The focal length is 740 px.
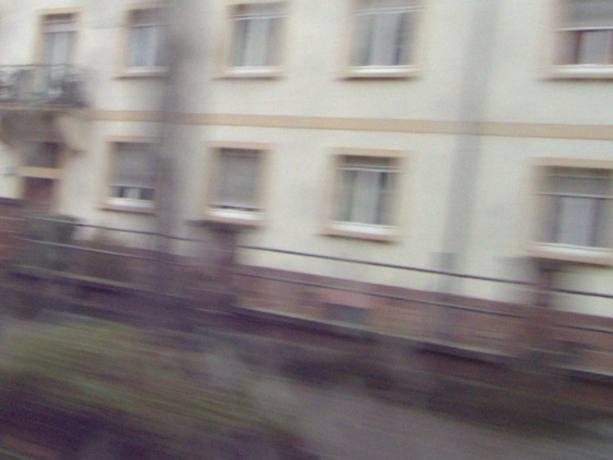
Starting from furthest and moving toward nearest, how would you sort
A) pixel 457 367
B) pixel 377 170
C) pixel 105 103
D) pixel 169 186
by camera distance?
1. pixel 105 103
2. pixel 377 170
3. pixel 457 367
4. pixel 169 186

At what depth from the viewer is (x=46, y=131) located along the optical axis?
17527 millimetres

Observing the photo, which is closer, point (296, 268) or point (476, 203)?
point (476, 203)

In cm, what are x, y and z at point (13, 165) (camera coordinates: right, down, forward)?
(-741, -160, 1783)

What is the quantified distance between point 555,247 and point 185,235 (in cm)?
1011

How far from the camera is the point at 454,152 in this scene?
1434 cm

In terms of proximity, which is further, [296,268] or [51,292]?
[296,268]

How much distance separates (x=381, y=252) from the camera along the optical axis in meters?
14.6

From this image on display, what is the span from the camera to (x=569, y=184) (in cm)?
1390

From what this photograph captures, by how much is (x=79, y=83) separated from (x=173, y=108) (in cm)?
1315

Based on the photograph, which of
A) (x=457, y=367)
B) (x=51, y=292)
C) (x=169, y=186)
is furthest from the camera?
(x=51, y=292)

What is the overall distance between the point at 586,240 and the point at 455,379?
6.58 m

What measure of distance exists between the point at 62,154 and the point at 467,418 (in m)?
14.4

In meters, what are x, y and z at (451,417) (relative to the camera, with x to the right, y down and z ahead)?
(1.41, 1.83, 7.92)

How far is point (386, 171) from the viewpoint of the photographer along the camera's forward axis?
1492 centimetres

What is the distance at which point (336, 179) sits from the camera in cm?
1506

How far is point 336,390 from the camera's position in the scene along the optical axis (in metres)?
8.23

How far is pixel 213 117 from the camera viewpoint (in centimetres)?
1599

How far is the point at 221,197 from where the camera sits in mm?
16016

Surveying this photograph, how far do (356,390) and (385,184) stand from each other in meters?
7.38

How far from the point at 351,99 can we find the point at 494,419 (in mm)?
8361

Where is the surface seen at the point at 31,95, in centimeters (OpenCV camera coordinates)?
(-683, -327, 1757)

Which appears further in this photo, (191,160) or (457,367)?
(457,367)
